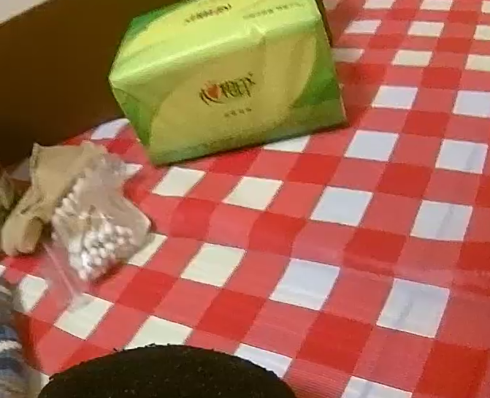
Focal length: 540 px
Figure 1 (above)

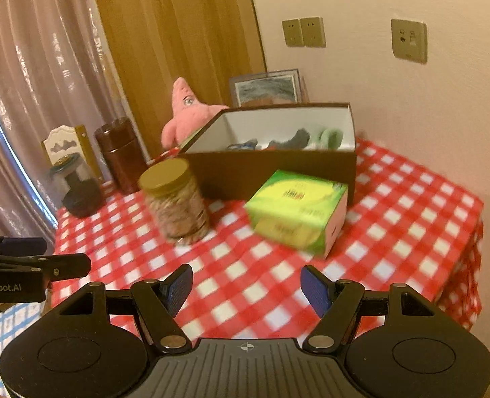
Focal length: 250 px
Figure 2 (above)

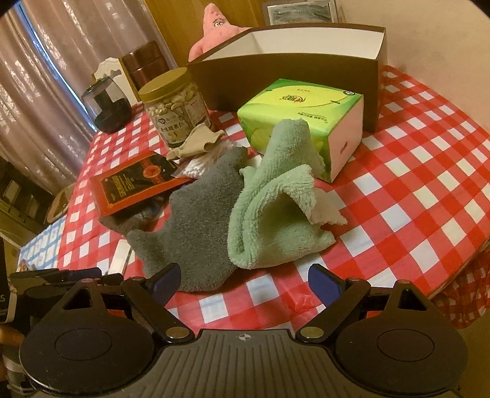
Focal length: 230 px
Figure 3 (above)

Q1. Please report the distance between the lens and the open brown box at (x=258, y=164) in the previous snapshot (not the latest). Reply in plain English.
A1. The picture puts the open brown box at (x=258, y=164) in the previous snapshot (not the latest) at a depth of 448 mm.

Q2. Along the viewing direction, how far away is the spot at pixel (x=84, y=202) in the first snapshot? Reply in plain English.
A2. From where the picture was taken, the spot at pixel (x=84, y=202) in the first snapshot is about 335 mm away.

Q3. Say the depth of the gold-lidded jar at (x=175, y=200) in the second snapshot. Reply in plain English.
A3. The depth of the gold-lidded jar at (x=175, y=200) in the second snapshot is 408 mm.

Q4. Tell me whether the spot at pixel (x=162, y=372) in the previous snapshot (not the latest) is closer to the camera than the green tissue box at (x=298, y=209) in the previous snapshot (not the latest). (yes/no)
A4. yes

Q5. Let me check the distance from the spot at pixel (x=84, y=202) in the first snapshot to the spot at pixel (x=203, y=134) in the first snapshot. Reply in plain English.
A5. The spot at pixel (x=203, y=134) in the first snapshot lies at a distance from the spot at pixel (x=84, y=202) in the first snapshot of about 87 mm.

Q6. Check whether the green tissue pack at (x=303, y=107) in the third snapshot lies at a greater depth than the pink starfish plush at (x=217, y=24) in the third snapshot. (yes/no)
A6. no

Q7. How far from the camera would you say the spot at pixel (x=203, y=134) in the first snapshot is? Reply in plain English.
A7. From where the picture was taken, the spot at pixel (x=203, y=134) in the first snapshot is about 348 mm away.

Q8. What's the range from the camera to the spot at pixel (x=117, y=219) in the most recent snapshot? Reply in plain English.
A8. The depth of the spot at pixel (x=117, y=219) in the most recent snapshot is 294 mm.

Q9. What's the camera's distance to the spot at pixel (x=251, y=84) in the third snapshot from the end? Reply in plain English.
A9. The picture puts the spot at pixel (x=251, y=84) in the third snapshot from the end at a depth of 323 mm.

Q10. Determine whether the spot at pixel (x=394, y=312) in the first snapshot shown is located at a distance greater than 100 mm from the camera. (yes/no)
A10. yes

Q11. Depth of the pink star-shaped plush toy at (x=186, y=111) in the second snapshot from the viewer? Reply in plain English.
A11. The pink star-shaped plush toy at (x=186, y=111) in the second snapshot has a depth from the camera of 678 mm.

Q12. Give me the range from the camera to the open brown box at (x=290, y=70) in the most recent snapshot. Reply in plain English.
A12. Relative to the camera, the open brown box at (x=290, y=70) in the most recent snapshot sits at a depth of 280 mm.

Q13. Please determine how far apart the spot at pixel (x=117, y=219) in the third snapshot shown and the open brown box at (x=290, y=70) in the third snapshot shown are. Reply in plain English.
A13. As the crow flies, the spot at pixel (x=117, y=219) in the third snapshot shown to the open brown box at (x=290, y=70) in the third snapshot shown is 329 mm.

